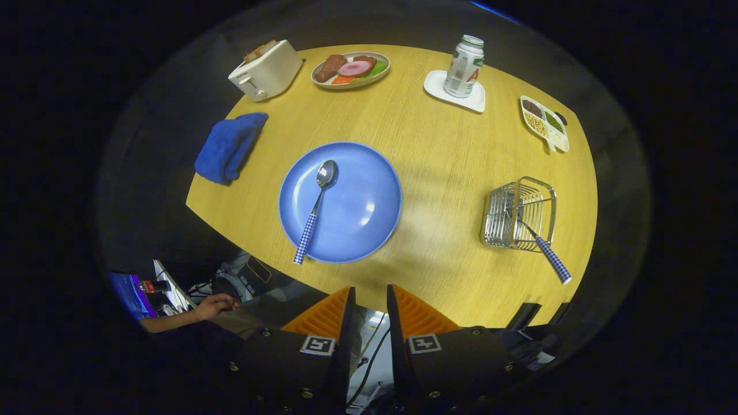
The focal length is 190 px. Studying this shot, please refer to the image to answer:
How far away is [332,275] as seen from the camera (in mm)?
289

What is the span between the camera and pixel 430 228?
0.28 metres

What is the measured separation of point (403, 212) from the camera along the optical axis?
0.941 ft

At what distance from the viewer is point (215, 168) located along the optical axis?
0.29 metres

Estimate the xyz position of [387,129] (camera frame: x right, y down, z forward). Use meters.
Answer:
(0.024, -0.177, 0.309)

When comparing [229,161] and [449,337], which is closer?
[449,337]

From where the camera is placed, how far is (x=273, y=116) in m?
0.35

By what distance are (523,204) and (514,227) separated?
0.444 feet

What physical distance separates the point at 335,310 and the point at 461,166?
0.971ft

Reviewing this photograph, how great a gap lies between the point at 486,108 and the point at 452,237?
33.0cm

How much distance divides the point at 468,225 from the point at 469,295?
0.13 meters

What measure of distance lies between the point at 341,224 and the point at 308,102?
33.8 cm

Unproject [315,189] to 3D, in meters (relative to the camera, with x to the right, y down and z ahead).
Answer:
(-0.096, -0.049, 0.301)

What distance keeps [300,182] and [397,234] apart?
0.621 feet

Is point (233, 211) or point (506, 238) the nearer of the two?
point (506, 238)

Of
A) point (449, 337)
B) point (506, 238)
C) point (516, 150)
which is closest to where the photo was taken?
point (449, 337)

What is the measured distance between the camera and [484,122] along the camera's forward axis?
11.32 inches

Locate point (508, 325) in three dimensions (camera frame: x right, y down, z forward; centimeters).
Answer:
(26.0, 24.4, 22.9)

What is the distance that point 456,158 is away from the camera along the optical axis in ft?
0.94

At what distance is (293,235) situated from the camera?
279 mm

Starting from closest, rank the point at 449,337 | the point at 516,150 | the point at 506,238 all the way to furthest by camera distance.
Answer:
the point at 449,337, the point at 506,238, the point at 516,150

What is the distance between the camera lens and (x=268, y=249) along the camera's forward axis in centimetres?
31.2
